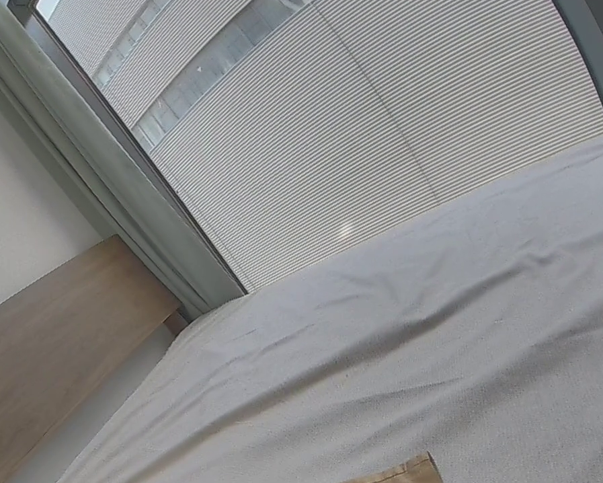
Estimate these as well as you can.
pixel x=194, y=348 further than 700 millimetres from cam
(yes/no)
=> Yes
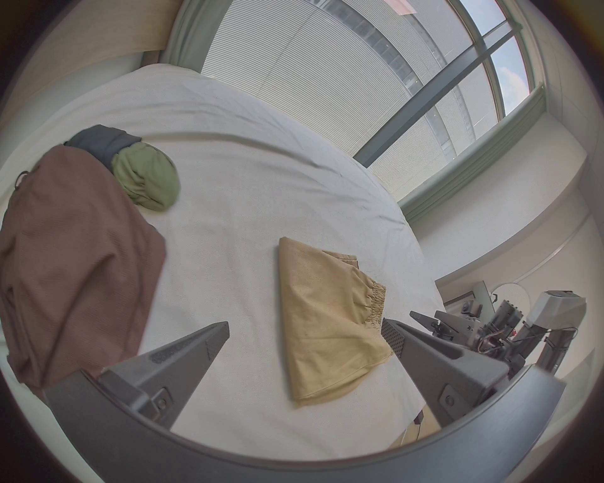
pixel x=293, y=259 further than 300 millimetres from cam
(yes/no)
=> No
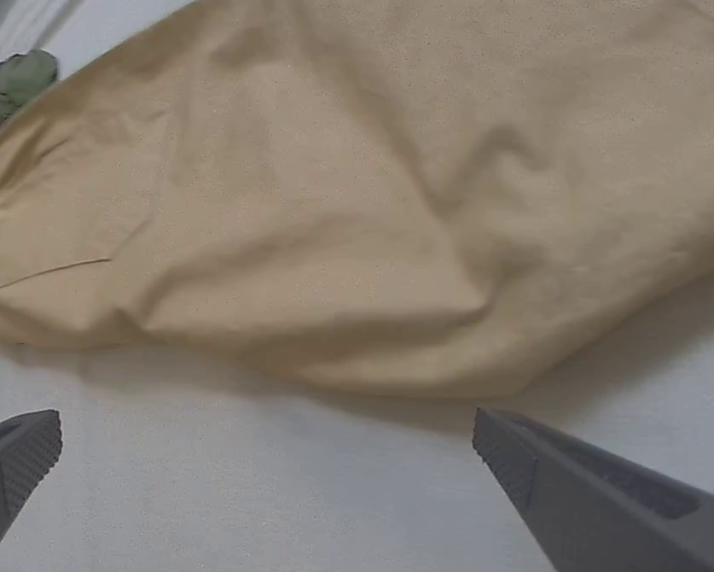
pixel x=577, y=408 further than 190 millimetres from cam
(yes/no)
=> No
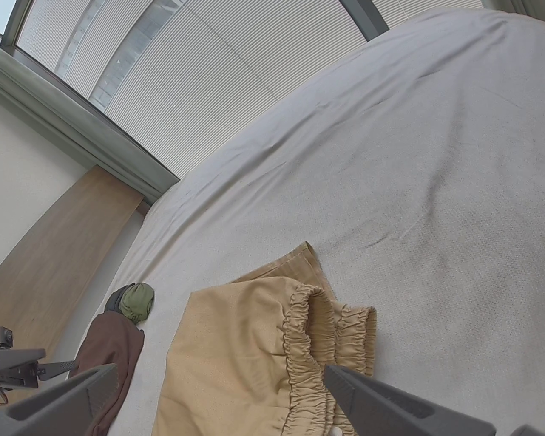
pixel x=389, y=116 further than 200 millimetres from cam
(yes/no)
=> Yes
